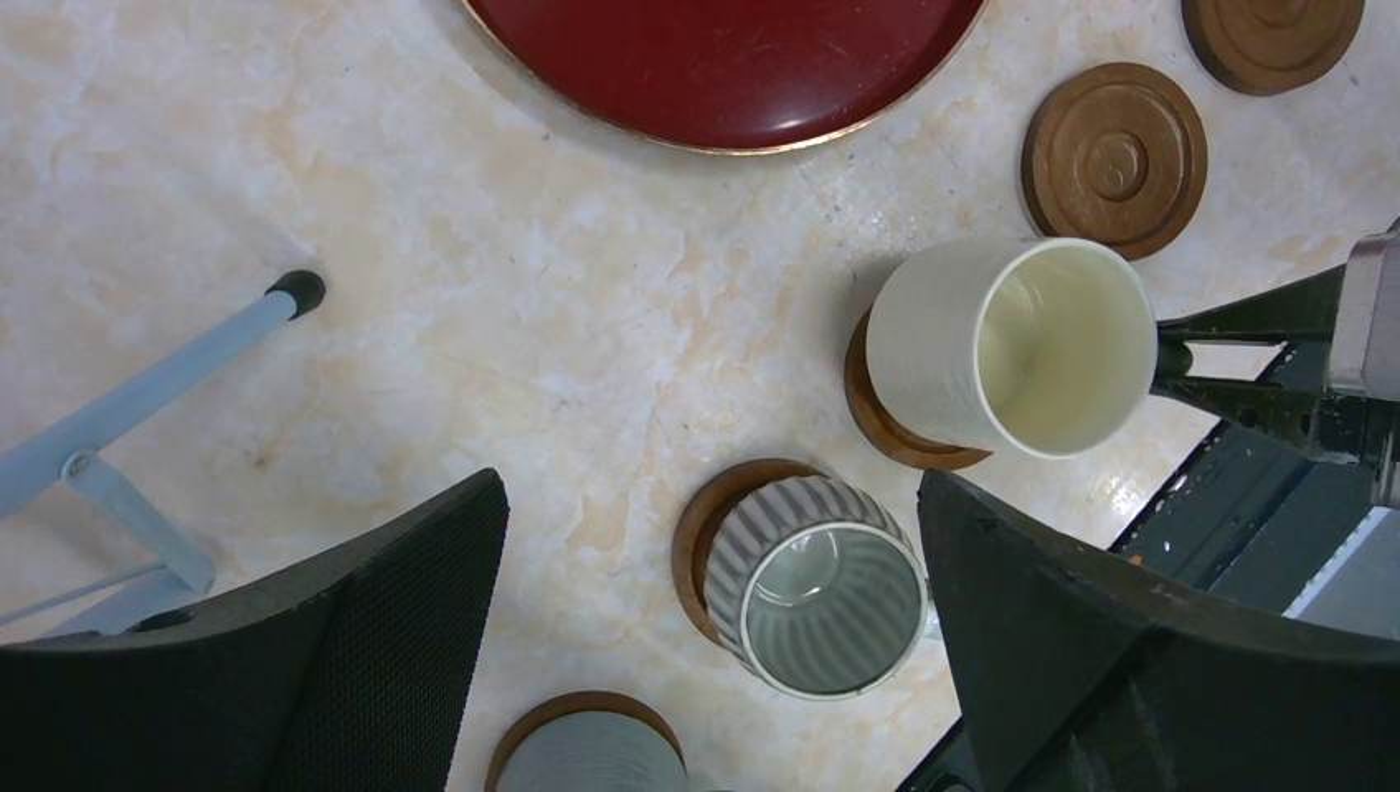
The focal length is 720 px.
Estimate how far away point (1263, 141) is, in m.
0.420
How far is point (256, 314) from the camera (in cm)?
30.0
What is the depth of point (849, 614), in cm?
36.6
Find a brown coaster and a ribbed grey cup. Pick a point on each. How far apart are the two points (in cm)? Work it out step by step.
Brown coaster: pixel (1115, 136), depth ≈ 39.8 cm
Ribbed grey cup: pixel (824, 647), depth ≈ 35.4 cm
Difference across the image ≈ 32.1 cm
Depth difference = 39.8 - 35.4 = 4.4 cm
Straight-line distance = sqrt(difference across the image^2 + depth difference^2) = sqrt(32.1^2 + 4.4^2) = 32.4 cm
